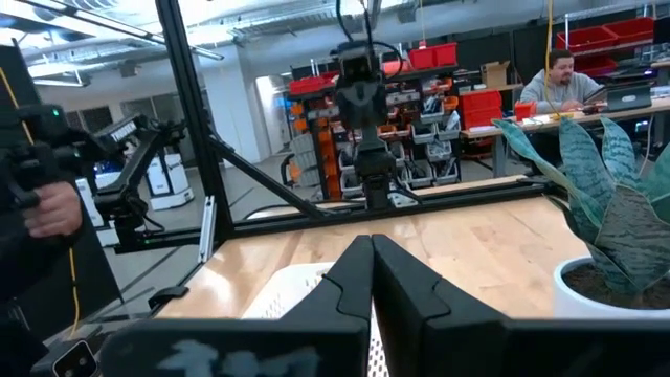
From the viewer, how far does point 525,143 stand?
0.270m

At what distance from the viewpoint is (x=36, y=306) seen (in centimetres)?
173.0

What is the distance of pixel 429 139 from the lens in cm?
199.3

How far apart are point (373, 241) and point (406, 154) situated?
2108 mm

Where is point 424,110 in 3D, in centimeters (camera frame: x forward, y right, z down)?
(200.1, 52.5, -46.6)

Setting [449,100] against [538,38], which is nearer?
[449,100]

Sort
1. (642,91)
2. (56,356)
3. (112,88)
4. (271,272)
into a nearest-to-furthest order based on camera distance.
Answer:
(56,356), (271,272), (642,91), (112,88)

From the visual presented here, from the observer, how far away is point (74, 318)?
1.900m

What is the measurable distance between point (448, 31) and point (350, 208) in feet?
13.104

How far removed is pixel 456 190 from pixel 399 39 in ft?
12.885

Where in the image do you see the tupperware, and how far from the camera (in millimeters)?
[285,285], 375 millimeters

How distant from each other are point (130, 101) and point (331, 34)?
268.7 cm

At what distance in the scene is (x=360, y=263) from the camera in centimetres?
8.1

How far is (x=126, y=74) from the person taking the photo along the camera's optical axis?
4.134 metres

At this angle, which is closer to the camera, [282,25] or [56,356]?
[56,356]

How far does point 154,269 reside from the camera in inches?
101.99

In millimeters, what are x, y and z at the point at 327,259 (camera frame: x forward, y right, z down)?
(573, -14, 117)

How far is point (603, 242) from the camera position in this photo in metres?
0.255
